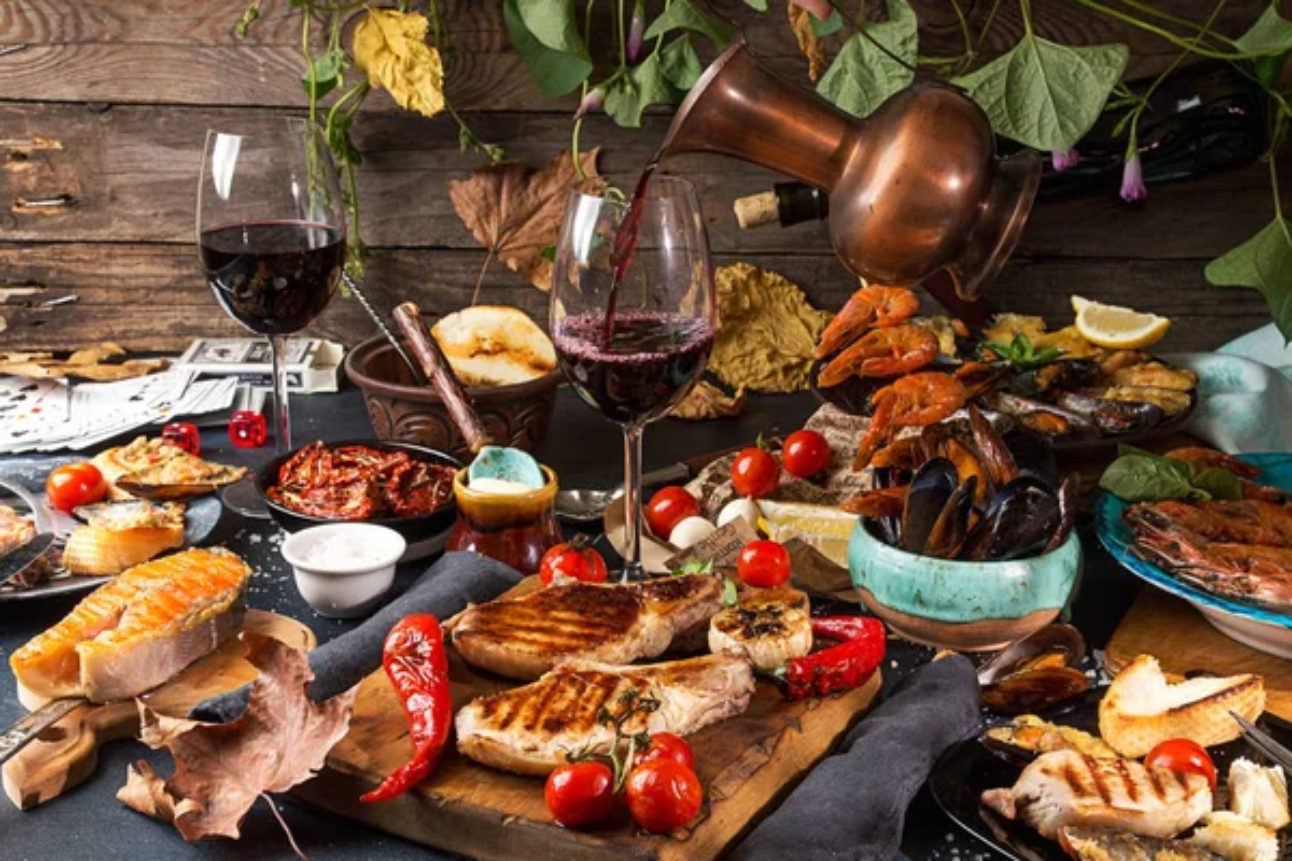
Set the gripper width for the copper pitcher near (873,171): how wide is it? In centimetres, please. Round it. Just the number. 9
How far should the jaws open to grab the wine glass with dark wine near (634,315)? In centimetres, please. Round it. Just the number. 8
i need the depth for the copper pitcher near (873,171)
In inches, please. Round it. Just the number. 44
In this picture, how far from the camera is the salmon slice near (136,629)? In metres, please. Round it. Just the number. 1.13
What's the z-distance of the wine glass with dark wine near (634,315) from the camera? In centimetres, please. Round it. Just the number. 122
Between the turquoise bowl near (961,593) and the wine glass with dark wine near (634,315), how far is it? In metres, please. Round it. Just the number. 0.23
